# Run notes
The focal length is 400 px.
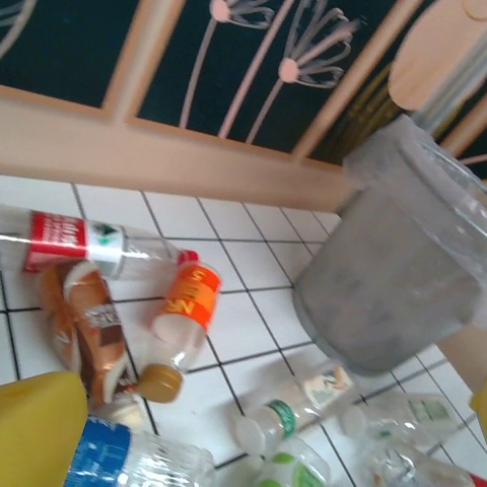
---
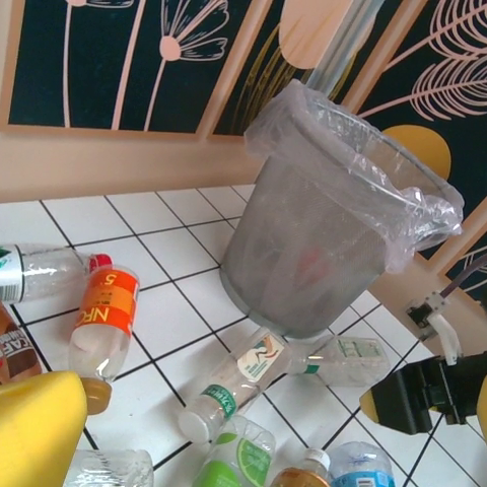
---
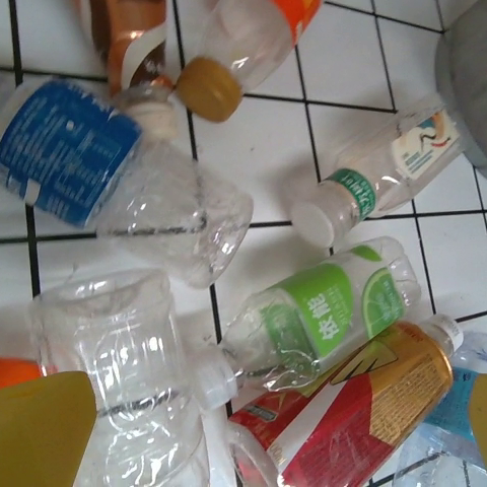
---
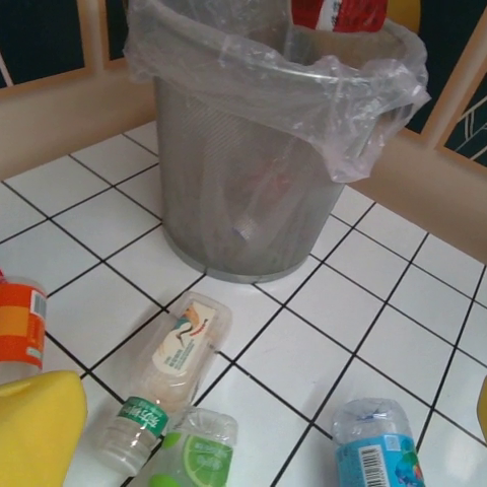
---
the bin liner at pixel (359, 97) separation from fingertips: 0.262 meters.
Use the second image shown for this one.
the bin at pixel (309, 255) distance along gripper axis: 0.393 meters.
